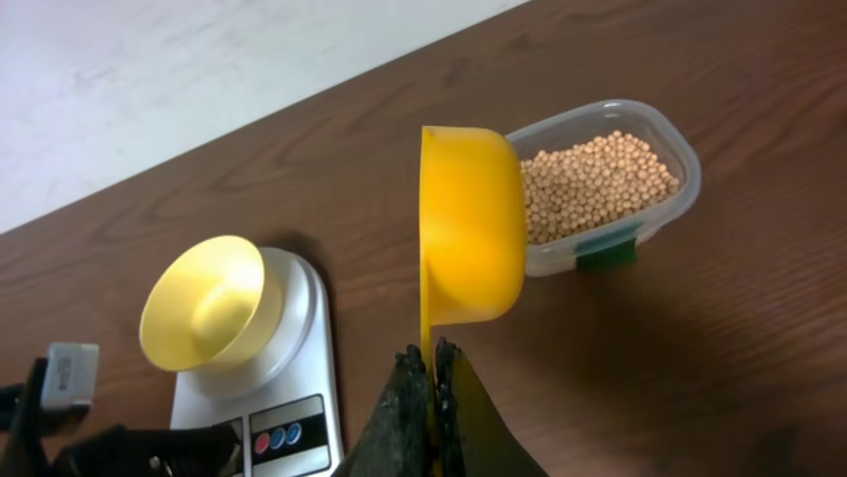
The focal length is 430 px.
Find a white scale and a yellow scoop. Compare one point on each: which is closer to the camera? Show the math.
White scale: pixel (271, 398), depth ≈ 34.8 cm
Yellow scoop: pixel (471, 190), depth ≈ 9.9 cm
Compare the depths: 9.9 < 34.8
Closer: yellow scoop
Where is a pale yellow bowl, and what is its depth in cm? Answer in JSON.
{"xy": [209, 317], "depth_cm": 38.6}
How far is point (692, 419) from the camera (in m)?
0.27
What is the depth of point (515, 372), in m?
0.32
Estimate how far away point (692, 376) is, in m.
0.28
